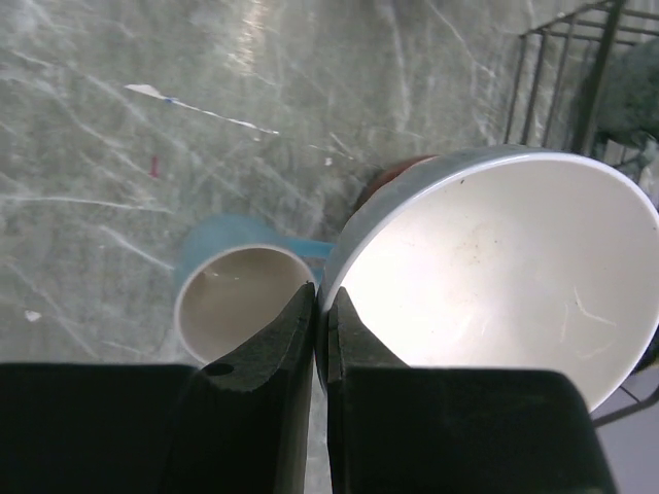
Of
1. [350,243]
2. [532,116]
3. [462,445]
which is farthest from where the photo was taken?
[532,116]

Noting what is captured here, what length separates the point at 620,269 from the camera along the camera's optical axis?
14.4cm

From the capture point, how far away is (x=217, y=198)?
1.005 feet

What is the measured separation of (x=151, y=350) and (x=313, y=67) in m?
0.26

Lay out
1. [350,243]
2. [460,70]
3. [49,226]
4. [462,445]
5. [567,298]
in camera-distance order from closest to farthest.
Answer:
[462,445] → [350,243] → [567,298] → [49,226] → [460,70]

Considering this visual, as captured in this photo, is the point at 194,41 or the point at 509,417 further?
the point at 194,41

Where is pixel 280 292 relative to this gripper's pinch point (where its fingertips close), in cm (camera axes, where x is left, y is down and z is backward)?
(3.4, 1.5, -13.3)

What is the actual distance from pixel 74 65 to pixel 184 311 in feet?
0.54

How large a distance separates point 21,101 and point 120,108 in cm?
5.3

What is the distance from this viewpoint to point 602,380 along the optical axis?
15.1cm

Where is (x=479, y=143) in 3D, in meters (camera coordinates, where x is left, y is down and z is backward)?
(-0.134, -0.096, -0.381)

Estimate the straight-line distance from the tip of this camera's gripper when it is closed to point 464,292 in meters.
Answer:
0.07

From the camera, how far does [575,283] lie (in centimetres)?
16.1

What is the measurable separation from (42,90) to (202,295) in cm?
16.2

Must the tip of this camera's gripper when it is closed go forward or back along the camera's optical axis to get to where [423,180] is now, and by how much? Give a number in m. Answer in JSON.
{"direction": "back", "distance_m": 0.035}

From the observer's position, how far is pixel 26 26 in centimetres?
23.0

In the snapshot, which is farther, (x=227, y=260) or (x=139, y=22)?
(x=227, y=260)

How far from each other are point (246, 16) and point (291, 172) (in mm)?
112

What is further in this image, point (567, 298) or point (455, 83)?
point (455, 83)

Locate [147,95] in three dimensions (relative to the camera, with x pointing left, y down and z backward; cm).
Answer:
(12.5, -9.9, -26.5)

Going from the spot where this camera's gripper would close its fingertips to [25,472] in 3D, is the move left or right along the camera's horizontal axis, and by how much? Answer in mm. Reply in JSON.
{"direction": "left", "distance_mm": 17}

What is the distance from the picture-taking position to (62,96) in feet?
0.81

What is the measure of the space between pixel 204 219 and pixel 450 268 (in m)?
0.20

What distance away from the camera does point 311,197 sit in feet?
1.10

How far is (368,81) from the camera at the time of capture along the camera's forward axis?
0.32 meters

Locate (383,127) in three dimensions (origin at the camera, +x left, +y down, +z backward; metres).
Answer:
(-0.039, -0.098, -0.338)

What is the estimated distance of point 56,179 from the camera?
262 mm
